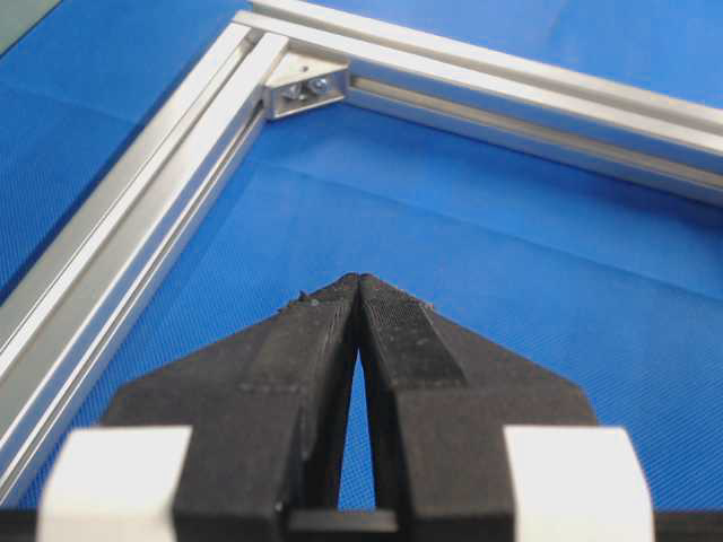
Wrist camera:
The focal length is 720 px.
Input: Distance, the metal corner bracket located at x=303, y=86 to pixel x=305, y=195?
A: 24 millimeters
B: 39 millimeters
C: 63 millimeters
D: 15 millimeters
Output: C
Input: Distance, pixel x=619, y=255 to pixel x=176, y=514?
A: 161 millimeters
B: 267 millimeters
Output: B
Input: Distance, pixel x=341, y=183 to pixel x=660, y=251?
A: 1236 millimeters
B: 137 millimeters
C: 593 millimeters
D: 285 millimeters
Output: B
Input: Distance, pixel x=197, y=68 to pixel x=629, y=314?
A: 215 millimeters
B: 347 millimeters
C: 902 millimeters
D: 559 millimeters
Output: A
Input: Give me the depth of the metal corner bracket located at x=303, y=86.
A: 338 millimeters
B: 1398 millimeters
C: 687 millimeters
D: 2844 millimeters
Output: A
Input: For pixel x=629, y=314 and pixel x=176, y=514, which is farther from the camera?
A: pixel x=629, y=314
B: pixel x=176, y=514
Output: A
